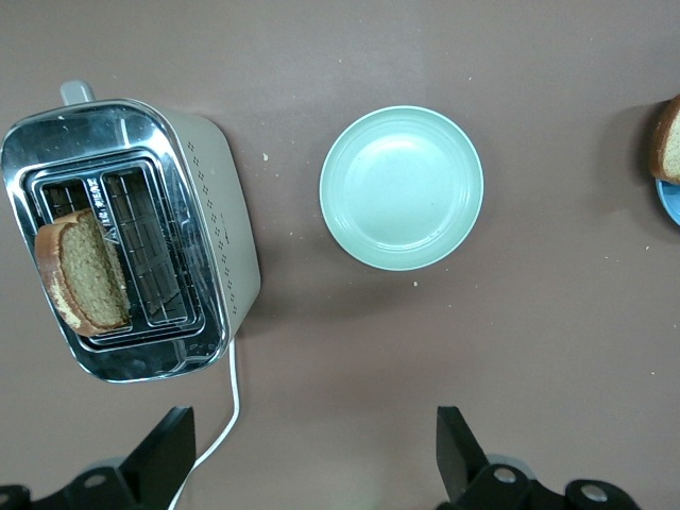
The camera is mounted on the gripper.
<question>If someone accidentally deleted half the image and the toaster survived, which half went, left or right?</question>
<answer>Right</answer>
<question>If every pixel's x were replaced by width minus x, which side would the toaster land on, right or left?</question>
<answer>Right</answer>
